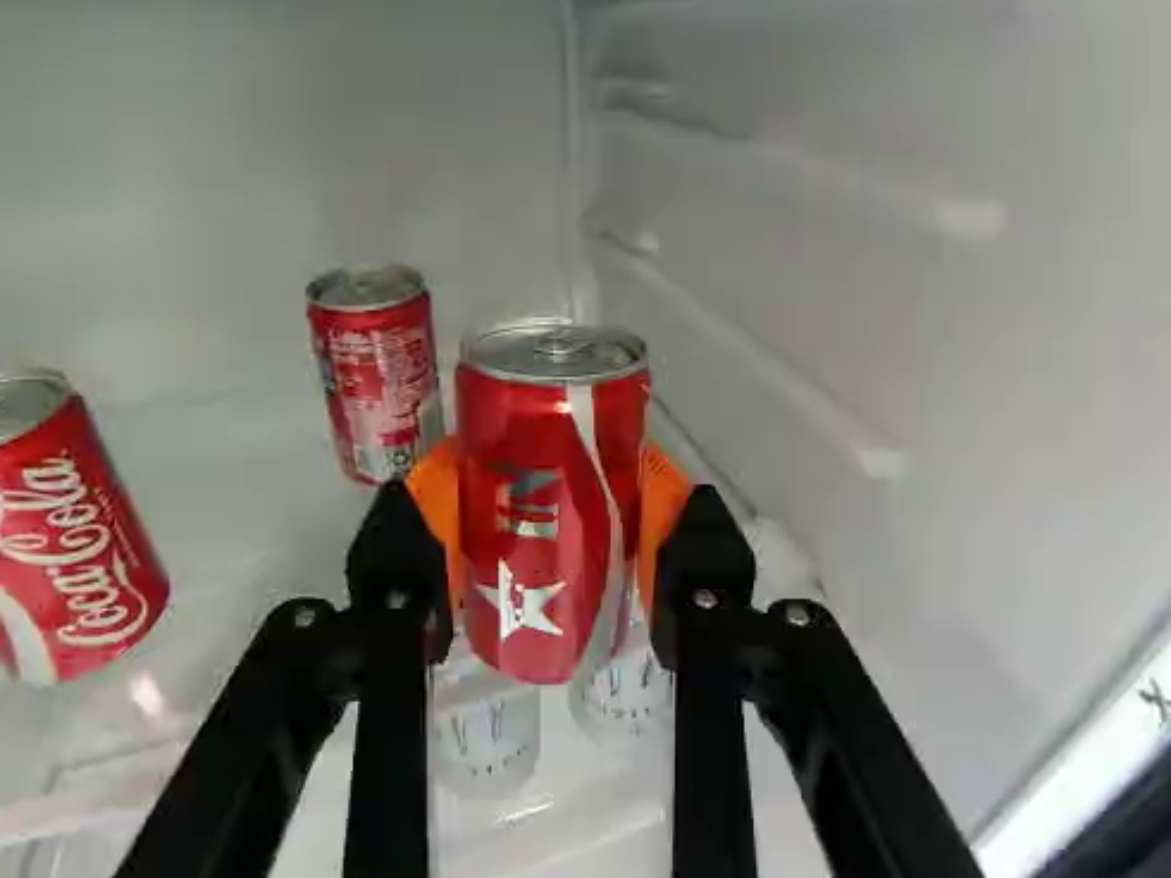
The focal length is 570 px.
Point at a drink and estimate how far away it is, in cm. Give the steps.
Position in the image: (373, 316)
Edges: (322, 380), (436, 368)
Size in the image = sqrt((436 - 322)**2 + (380 - 368)**2) = 115 px
Actual size ~ 5.3 cm
Distance = focal length * actual size / size in the image = 570 * 5.3 / 115 = 26.3 cm
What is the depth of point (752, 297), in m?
0.254
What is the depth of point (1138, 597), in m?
0.136
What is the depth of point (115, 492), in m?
0.202
